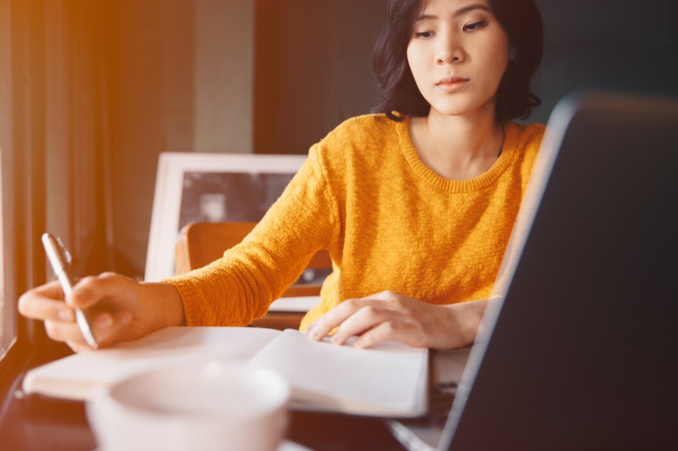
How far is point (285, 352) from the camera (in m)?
0.532
